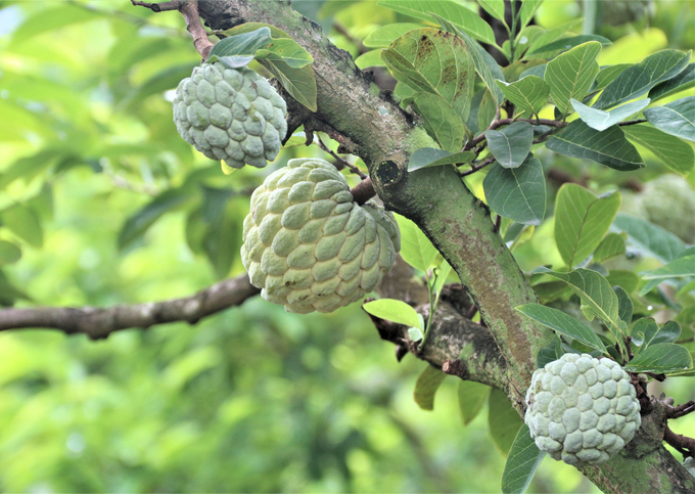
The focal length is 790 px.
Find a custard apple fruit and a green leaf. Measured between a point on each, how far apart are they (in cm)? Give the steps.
Custard apple fruit: at (315, 239), depth ≈ 46.2 cm
Green leaf: at (596, 146), depth ≈ 42.4 cm
Offset in the image plane ≈ 16.0 cm
Depth offset = 46.2 - 42.4 = 3.8 cm
Distance = √(offset in the image plane² + depth offset²) = √(16.0² + 3.8²) = 16.4 cm
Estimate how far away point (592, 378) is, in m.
0.40
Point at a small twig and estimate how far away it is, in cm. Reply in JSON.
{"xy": [341, 161], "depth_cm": 51.4}
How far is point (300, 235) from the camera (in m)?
0.46
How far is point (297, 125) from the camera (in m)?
0.44
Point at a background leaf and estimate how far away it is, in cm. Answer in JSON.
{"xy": [517, 191], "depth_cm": 42.7}
